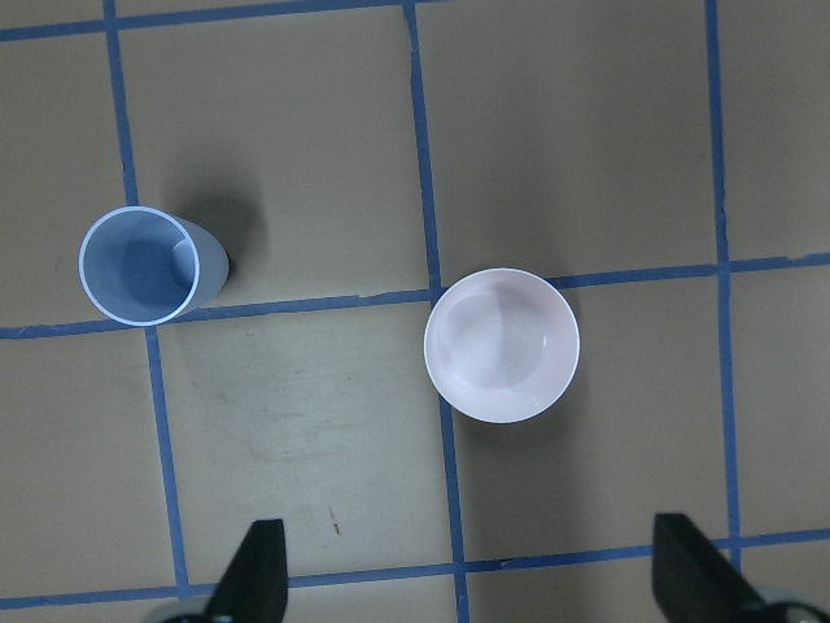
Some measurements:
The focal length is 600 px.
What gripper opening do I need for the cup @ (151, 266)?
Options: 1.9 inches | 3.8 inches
3.8 inches

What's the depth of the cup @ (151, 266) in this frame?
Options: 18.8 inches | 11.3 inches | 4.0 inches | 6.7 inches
18.8 inches

